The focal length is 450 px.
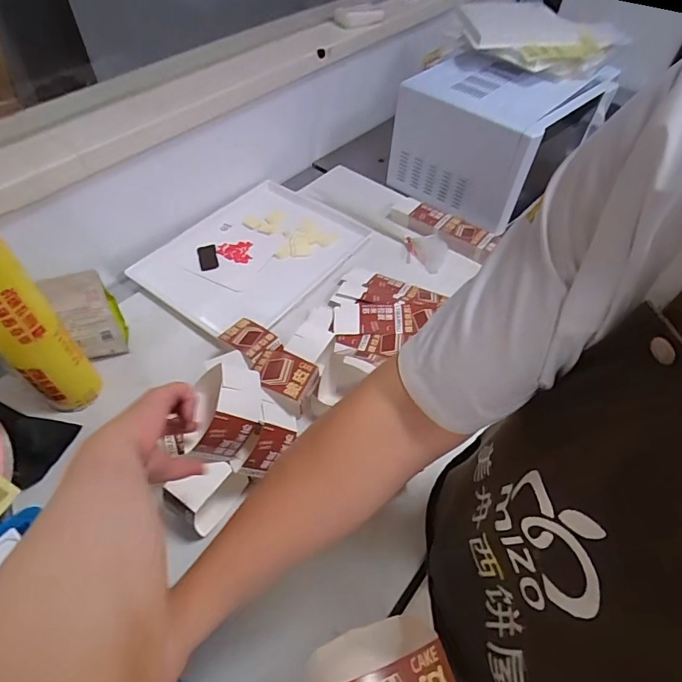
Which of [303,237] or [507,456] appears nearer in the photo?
[507,456]

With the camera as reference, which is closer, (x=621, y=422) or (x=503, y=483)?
(x=621, y=422)

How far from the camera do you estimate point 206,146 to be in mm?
1031

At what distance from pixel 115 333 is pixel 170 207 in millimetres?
583

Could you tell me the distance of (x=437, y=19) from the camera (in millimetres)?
1237

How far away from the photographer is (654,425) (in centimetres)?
23.0

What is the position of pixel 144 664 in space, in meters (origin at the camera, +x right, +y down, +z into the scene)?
(-0.089, 0.147, 0.203)

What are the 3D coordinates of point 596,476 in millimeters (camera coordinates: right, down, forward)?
(149, 79, 261)

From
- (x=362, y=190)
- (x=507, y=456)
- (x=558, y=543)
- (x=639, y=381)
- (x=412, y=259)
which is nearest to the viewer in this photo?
(x=639, y=381)

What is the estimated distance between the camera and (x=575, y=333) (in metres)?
0.257

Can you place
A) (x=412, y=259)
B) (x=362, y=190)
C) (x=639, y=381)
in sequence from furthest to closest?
(x=362, y=190) → (x=412, y=259) → (x=639, y=381)

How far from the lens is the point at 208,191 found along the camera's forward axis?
1.254 m

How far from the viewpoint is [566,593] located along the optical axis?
27.8cm

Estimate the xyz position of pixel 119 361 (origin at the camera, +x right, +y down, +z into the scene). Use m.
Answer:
(-0.402, 0.037, 0.814)

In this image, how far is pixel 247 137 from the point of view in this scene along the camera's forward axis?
1080 millimetres

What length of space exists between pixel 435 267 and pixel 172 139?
2.020 ft

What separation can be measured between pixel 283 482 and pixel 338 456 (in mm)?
48

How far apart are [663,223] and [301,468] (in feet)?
0.897

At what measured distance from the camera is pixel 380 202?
3.848 feet

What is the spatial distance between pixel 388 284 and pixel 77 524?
0.739 meters

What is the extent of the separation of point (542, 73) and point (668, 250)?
3.090 ft

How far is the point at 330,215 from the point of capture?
3.460 feet

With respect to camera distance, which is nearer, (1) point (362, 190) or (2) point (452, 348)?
(2) point (452, 348)
